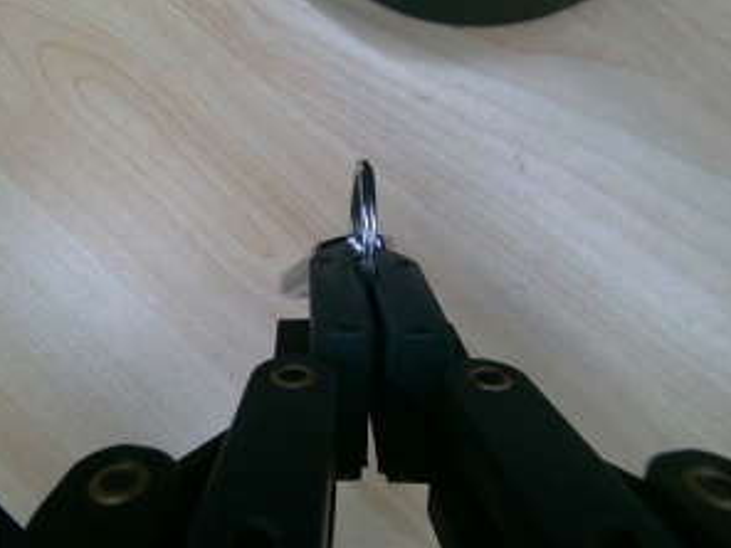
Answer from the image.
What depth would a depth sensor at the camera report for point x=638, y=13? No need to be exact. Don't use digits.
twenty centimetres
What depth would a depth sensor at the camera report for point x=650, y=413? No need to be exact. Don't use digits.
nineteen centimetres
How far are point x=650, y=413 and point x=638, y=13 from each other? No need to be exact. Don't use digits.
fourteen centimetres
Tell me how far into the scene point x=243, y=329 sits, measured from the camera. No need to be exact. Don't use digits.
nineteen centimetres
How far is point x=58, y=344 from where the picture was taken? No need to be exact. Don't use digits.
nineteen centimetres
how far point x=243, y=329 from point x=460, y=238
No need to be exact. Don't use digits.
eight centimetres
